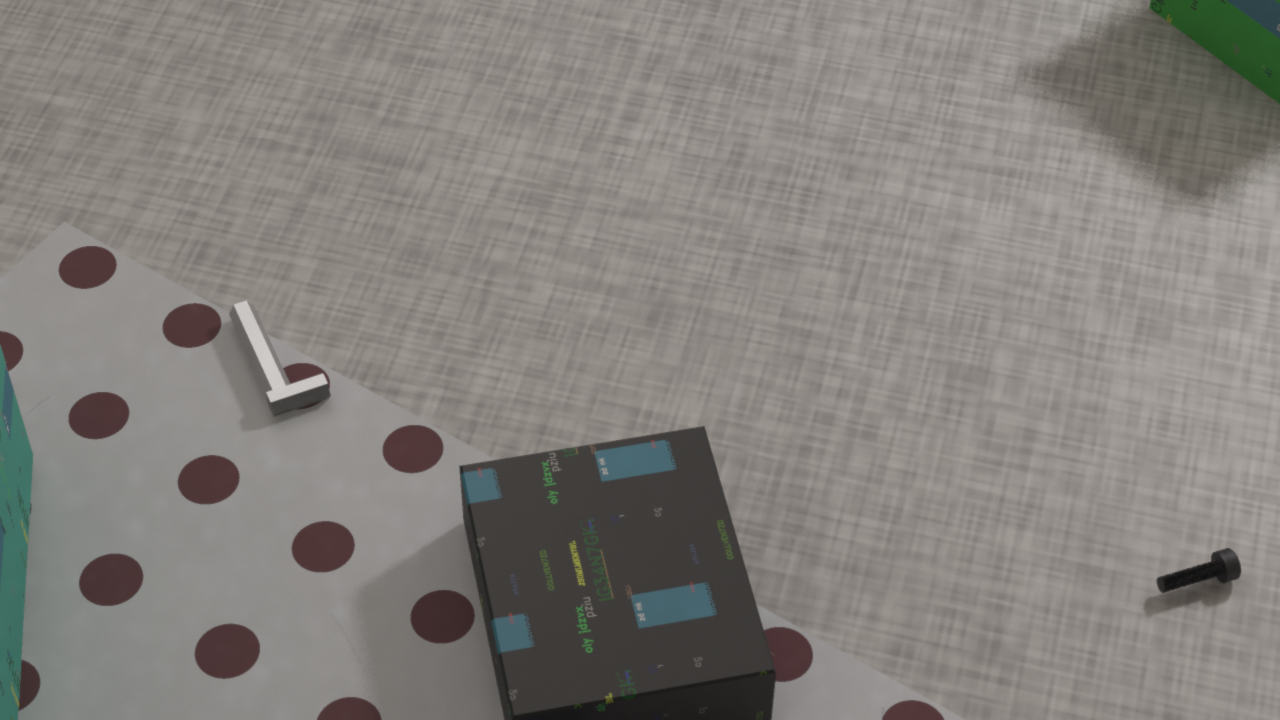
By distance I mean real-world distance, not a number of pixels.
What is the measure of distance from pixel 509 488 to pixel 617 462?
32 mm

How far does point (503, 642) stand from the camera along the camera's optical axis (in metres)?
0.66

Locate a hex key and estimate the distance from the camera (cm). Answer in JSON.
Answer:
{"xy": [272, 367], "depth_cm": 74.9}

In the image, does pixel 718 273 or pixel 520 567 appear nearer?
pixel 520 567

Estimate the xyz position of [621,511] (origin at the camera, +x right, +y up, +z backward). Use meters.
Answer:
(-0.005, -0.043, -0.690)

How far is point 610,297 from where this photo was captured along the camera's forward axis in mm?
779

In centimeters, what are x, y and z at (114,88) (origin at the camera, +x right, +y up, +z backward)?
(-18.0, 9.3, -83.7)

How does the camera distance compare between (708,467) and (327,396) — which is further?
(327,396)

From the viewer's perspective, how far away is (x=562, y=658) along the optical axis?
659mm

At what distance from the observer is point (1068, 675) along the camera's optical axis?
691 millimetres

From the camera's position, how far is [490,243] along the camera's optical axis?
2.604 feet

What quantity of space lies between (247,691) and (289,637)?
0.068 ft

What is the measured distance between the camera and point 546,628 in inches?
26.17

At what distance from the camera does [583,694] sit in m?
0.65

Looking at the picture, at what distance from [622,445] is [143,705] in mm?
153

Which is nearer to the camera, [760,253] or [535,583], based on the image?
[535,583]

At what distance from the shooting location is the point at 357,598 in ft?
2.31

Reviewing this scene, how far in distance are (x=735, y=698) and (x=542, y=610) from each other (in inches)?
2.28
